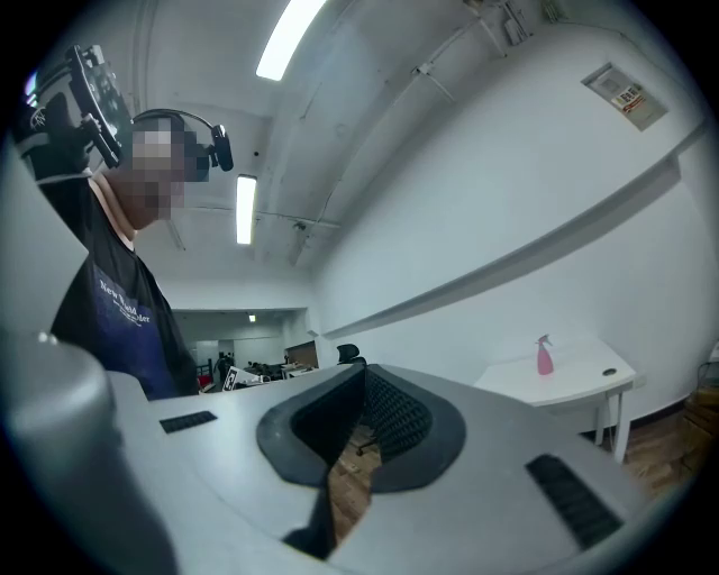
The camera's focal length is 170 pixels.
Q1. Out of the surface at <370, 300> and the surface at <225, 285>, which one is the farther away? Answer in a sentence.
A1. Between the surface at <225, 285> and the surface at <370, 300>, the one that lies farther from the camera is the surface at <225, 285>.

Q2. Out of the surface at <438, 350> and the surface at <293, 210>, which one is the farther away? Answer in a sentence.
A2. Between the surface at <293, 210> and the surface at <438, 350>, the one that lies farther from the camera is the surface at <293, 210>.

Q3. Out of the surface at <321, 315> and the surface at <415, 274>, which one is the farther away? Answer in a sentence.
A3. Between the surface at <415, 274> and the surface at <321, 315>, the one that lies farther from the camera is the surface at <321, 315>.

